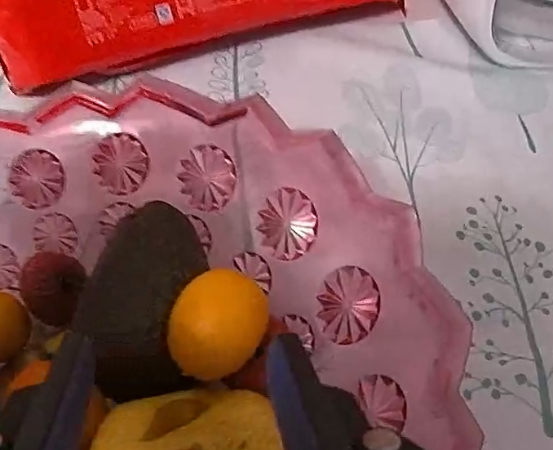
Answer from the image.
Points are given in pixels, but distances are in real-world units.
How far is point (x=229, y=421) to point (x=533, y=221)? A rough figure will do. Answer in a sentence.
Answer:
The distance is about 0.21 m.
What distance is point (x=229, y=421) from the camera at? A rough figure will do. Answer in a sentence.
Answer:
The camera is 0.14 m from point (x=229, y=421).
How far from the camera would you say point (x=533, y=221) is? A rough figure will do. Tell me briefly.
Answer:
Roughly 0.25 m.
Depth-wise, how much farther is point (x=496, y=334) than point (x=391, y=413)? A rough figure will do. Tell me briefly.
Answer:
Something like 0.07 m.
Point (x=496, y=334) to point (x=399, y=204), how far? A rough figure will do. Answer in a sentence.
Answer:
They're about 0.10 m apart.
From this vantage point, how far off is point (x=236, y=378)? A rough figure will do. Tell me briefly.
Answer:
Roughly 0.17 m from the viewpoint.
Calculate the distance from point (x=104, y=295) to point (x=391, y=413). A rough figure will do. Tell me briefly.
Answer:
Approximately 0.11 m.
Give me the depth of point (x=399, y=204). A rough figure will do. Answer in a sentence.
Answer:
Its depth is about 0.18 m.
